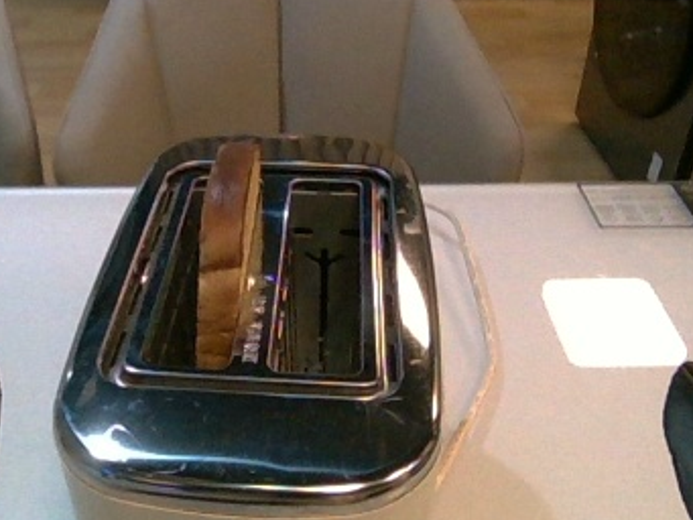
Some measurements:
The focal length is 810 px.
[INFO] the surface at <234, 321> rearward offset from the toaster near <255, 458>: 2.3 inches
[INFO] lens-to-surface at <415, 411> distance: 12.2 inches
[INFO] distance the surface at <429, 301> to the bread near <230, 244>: 3.6 inches
